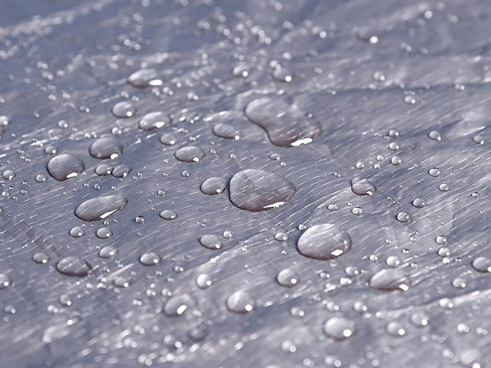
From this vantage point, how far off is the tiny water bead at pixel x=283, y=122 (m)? 0.146
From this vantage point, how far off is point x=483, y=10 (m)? 0.167
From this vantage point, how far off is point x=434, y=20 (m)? 0.166
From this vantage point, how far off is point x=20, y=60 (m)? 0.159
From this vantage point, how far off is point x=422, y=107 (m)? 0.147
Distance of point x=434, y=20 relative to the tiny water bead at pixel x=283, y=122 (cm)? 3.9
